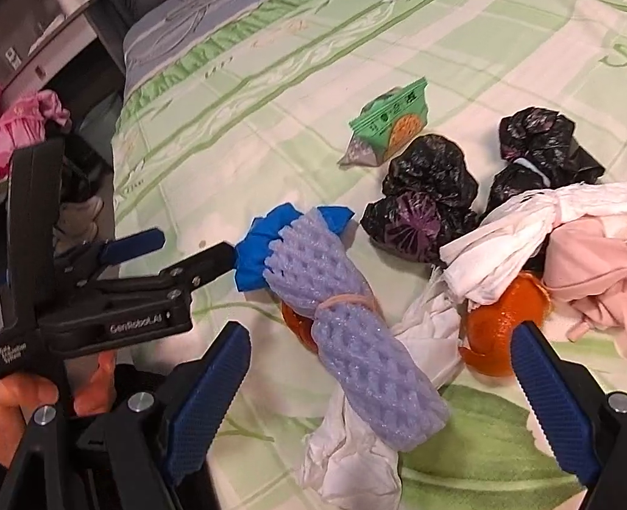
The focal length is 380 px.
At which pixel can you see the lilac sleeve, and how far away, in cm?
(355,321), 16.2 cm

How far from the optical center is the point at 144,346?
303mm

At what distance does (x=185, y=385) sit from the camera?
0.309 ft

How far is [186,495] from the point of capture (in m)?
0.195

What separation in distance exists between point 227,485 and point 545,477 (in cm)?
19.1

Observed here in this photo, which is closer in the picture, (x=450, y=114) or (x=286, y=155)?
(x=450, y=114)

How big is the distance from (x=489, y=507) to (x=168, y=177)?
0.457 metres

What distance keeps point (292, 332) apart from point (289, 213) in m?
0.088

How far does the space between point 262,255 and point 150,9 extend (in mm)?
1838

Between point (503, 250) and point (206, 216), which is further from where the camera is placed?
point (206, 216)

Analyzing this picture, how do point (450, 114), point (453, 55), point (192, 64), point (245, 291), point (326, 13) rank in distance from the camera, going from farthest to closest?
point (192, 64), point (326, 13), point (453, 55), point (450, 114), point (245, 291)

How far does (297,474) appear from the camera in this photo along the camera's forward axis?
198mm

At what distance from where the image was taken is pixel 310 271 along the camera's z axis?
0.181 metres

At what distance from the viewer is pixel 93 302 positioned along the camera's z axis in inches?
6.33

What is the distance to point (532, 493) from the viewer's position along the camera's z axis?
14.0 cm

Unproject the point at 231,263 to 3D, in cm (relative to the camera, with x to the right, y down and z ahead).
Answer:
(-5.2, 0.6, 23.3)

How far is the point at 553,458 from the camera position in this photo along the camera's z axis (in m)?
0.145

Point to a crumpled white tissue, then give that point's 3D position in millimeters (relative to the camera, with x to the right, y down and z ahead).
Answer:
[361, 462], at (20, 108, 173)

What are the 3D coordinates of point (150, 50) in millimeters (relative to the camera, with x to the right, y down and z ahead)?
(-544, -613, 976)
